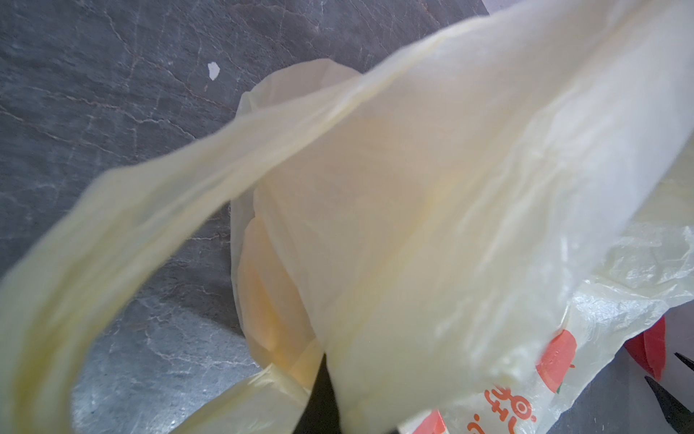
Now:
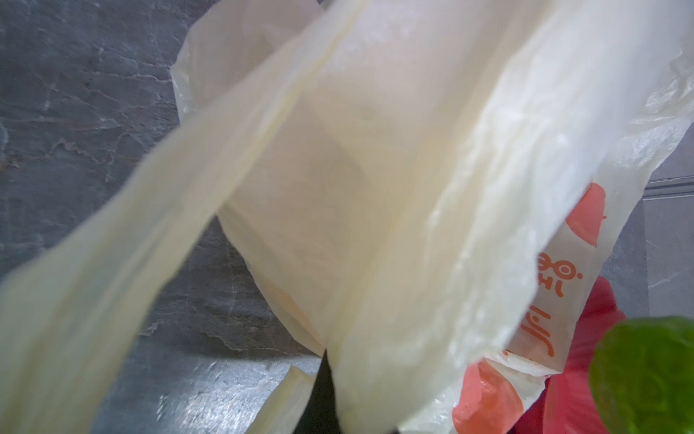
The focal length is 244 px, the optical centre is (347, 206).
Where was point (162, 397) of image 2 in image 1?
out of view
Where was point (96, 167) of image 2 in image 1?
[101, 339]
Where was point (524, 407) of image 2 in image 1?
out of view
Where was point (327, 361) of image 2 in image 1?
on the gripper
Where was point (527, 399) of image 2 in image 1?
out of view
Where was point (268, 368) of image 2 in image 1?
out of view
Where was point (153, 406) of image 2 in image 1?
out of view
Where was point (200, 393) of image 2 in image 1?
out of view
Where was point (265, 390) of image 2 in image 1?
out of view
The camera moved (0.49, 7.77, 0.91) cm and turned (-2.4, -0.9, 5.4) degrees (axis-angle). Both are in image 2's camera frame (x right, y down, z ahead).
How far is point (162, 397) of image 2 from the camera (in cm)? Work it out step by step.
Same point in image 1: out of view, so can't triangulate
Estimated depth ≈ 10.8 cm
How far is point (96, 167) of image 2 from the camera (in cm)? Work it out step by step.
Same point in image 1: (101, 339)
Lens distortion: small, but non-square pixels can throw off triangulation
Estimated depth ≈ 10.5 cm
